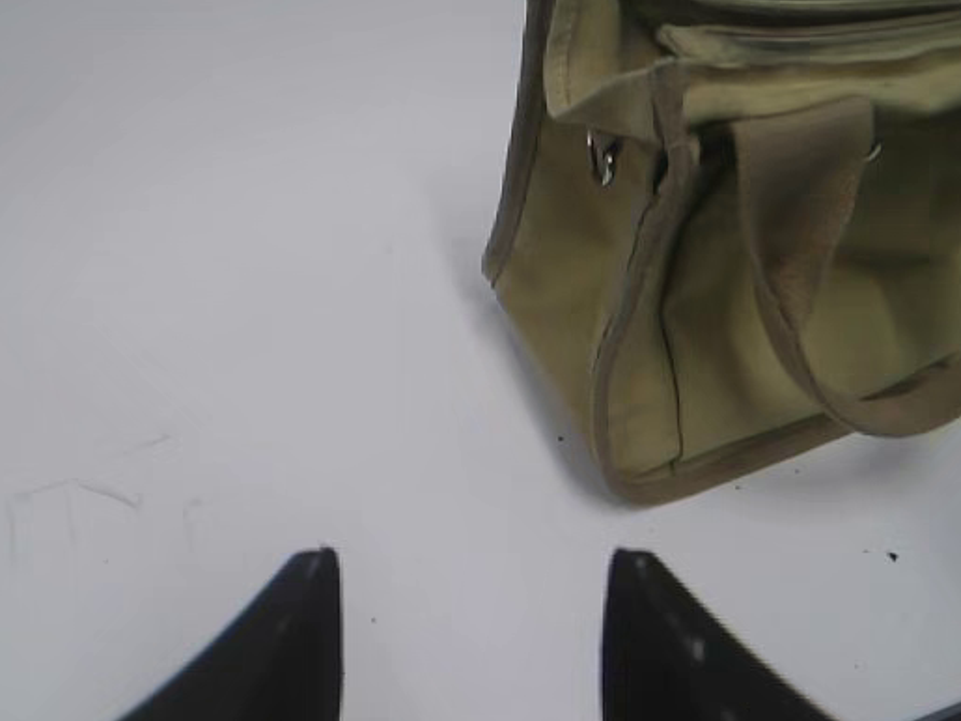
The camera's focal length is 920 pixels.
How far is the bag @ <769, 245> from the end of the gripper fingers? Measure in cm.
About 23.1cm.
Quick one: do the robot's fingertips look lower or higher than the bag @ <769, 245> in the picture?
Lower.
